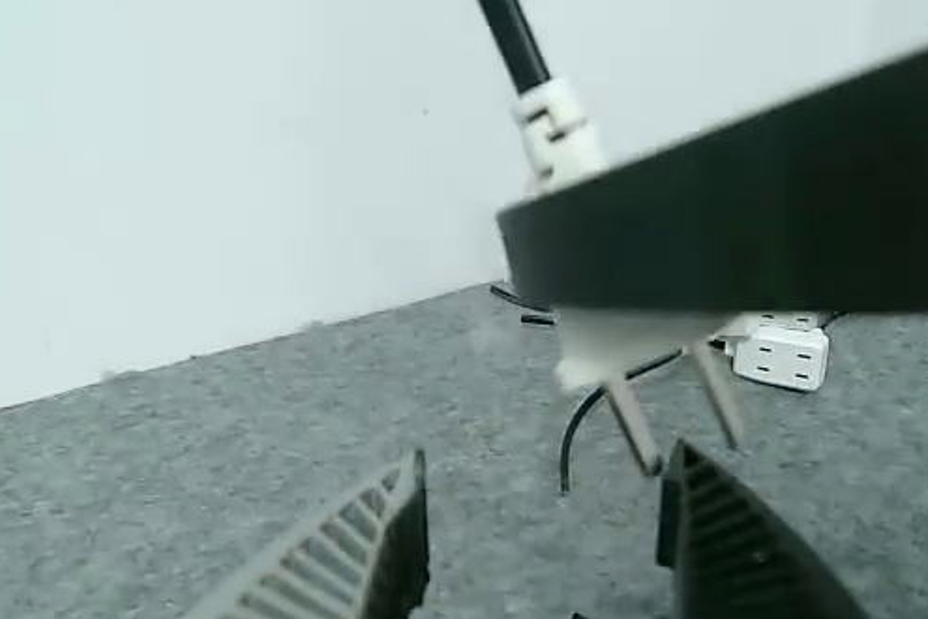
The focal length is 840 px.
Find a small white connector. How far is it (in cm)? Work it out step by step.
Position in the image: (778, 355)
Endpoints: (733, 356), (827, 360)
Size in pixels = √((827 − 733)² + (360 − 356)²) = 94 px
Physical size ≈ 5.1 cm
Distance from the camera = focal length × physical size / size in pixels = 840 × 5.1 / 94 = 45.6 cm
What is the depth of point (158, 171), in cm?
45.3
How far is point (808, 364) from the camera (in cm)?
47.7
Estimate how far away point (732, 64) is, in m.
0.636
